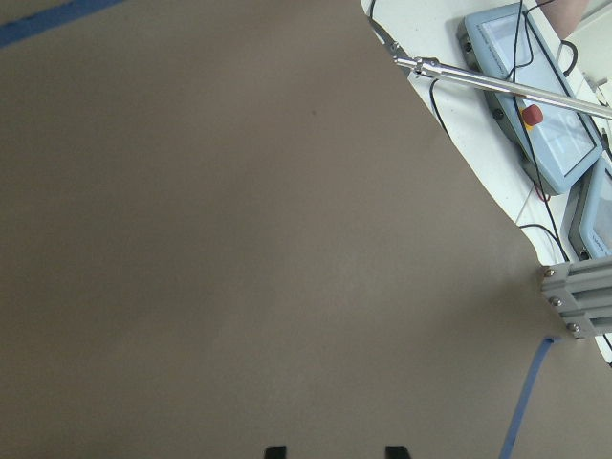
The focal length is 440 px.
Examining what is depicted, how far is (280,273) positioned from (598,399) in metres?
0.354

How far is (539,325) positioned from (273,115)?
29.6 cm

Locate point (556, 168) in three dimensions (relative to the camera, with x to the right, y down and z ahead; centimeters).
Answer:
(36.7, -9.3, 65.4)

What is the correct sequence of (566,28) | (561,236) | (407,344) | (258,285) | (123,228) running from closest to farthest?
(123,228), (258,285), (407,344), (561,236), (566,28)

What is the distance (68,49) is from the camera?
0.744 feet

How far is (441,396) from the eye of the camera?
0.304 m

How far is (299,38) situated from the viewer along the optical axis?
32.4cm

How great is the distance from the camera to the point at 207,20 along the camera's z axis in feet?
0.925

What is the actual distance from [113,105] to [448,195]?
262 millimetres

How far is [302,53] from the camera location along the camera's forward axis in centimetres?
32.2

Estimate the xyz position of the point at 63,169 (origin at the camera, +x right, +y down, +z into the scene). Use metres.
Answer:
(-0.115, -0.029, 0.210)

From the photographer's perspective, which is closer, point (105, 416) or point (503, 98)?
point (105, 416)

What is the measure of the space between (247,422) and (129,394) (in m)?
0.060

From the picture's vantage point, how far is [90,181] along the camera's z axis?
0.707ft

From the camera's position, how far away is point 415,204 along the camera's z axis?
34.6 centimetres

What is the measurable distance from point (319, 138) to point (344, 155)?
0.074 ft

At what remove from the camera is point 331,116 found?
12.62 inches

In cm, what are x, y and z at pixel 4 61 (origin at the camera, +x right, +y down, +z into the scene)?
(-14.2, -8.0, 20.8)

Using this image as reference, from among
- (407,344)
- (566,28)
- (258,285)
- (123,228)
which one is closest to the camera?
(123,228)

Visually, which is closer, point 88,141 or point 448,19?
point 88,141

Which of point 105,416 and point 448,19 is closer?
point 105,416

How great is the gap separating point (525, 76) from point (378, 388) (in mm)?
617

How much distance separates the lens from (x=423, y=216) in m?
0.348
